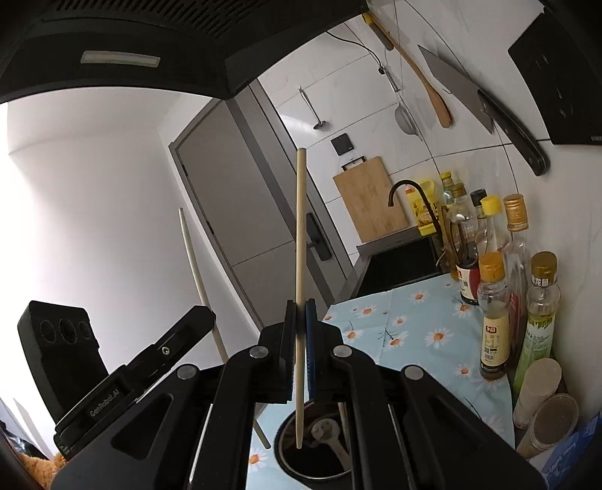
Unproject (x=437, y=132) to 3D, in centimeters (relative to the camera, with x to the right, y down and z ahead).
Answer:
(42.1, -35.3, 53.7)

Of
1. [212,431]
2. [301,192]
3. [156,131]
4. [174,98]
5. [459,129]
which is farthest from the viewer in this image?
[156,131]

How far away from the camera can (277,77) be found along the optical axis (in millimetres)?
1020

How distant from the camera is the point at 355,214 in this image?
1.113 m

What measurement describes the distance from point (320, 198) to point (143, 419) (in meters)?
1.206

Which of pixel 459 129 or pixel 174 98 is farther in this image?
pixel 174 98

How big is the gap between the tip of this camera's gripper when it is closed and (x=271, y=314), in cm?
162.0

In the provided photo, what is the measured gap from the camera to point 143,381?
8.9cm

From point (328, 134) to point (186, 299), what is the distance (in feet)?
4.366

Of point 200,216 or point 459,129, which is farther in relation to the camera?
point 200,216

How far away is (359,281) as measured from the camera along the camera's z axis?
873 millimetres

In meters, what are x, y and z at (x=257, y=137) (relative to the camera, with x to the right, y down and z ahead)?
(-0.240, -0.653, 1.220)

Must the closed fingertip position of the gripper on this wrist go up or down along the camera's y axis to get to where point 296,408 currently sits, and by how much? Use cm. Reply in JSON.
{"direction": "down", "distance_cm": 6.3}

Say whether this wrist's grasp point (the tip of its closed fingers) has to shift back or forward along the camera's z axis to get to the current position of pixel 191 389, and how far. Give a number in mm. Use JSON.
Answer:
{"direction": "back", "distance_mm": 73}

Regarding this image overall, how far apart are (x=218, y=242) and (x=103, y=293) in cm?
91.7

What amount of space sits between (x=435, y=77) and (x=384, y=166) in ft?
2.390

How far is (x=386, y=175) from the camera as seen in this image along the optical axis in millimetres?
982

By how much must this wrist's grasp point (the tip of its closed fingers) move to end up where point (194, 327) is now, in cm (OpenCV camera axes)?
(-6.7, 1.3, 0.1)

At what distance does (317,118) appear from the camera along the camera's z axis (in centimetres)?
103.1

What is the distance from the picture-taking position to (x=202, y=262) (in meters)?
1.603

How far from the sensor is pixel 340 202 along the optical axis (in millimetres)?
1149

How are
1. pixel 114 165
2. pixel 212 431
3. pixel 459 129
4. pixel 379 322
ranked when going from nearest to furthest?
pixel 212 431
pixel 459 129
pixel 379 322
pixel 114 165

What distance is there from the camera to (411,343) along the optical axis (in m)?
0.414

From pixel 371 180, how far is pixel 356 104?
1.258ft

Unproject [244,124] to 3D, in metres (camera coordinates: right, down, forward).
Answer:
(-0.323, -0.758, 1.220)

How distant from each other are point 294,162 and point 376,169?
1.434 ft

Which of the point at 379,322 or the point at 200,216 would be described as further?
the point at 200,216
